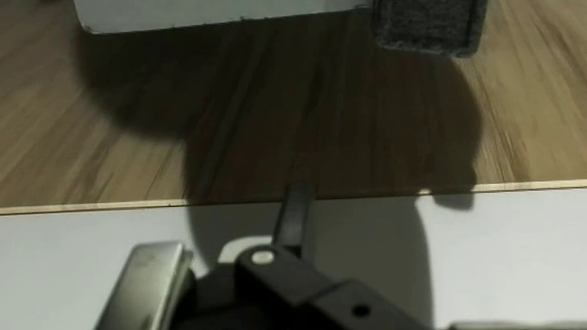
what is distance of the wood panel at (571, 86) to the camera About 51.9 centimeters from the camera.
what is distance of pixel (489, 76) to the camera About 56.5 centimeters from the camera.
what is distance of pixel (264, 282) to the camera About 10.7 centimeters from the camera.
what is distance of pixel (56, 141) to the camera About 59.0 centimeters from the camera.
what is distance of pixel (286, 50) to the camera About 69.9 centimeters from the camera.
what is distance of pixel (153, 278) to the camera About 10.8 centimeters from the camera.
